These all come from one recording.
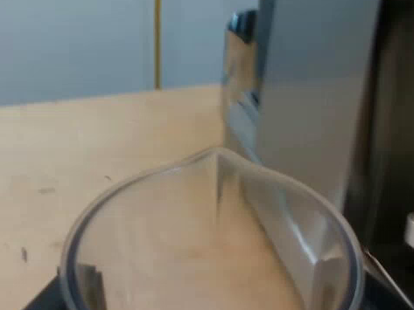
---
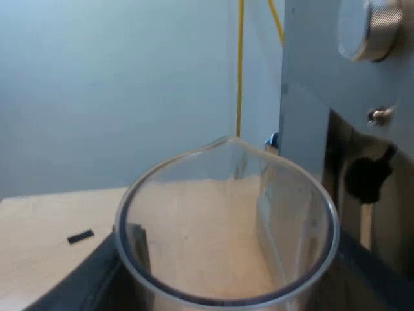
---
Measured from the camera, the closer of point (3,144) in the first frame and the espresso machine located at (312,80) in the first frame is the espresso machine located at (312,80) in the first frame.
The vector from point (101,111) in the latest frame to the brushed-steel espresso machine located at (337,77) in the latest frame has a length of 34 in.
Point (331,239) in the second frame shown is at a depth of 4 in.
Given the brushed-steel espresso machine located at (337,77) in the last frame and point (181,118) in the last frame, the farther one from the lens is point (181,118) in the last frame.
